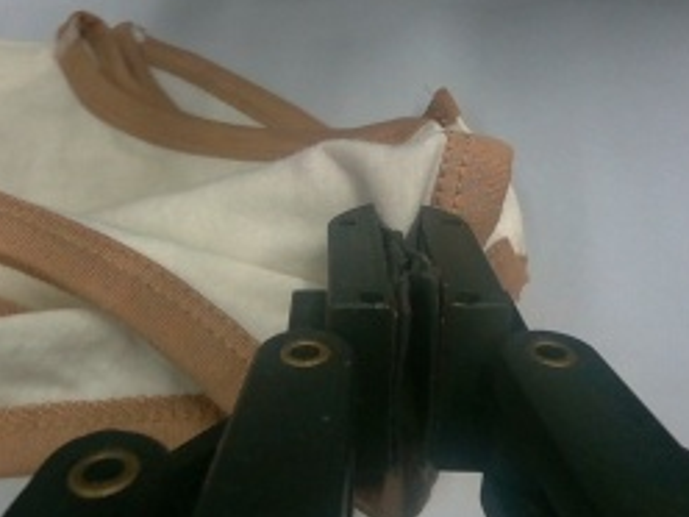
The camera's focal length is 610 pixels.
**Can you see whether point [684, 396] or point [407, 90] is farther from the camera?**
point [407, 90]

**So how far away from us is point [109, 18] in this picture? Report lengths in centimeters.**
23 centimetres

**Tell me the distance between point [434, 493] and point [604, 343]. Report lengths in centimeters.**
6 centimetres

